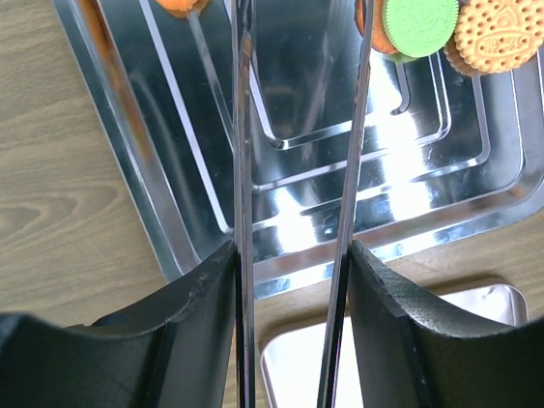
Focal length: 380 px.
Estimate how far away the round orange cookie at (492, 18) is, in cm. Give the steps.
Physical span: about 4.7 cm
Opposite edges: (467, 0), (536, 50)
Span in pixels = sqrt((536 - 467)^2 + (50 - 0)^2) = 85 px
Distance = focal length * physical span / span in pixels = 380 * 4.7 / 85 = 21.0 cm
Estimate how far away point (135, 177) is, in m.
0.219
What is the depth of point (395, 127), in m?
0.233
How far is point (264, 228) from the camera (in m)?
0.243
